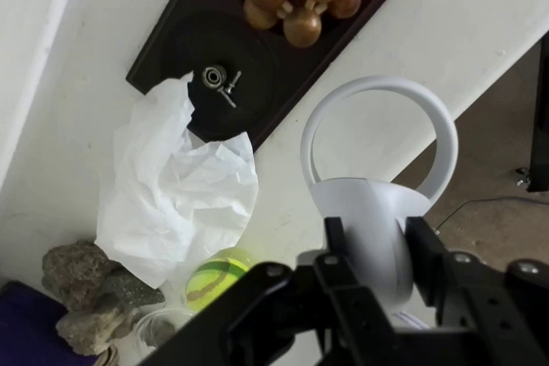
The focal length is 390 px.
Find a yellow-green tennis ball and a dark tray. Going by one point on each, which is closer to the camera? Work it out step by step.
Yellow-green tennis ball: pixel (219, 271), depth ≈ 33.7 cm
Dark tray: pixel (203, 36), depth ≈ 26.8 cm
Compare the depths: 26.8 < 33.7
Answer: dark tray
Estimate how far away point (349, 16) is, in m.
0.24
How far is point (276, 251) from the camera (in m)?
0.37
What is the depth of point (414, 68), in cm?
27.3
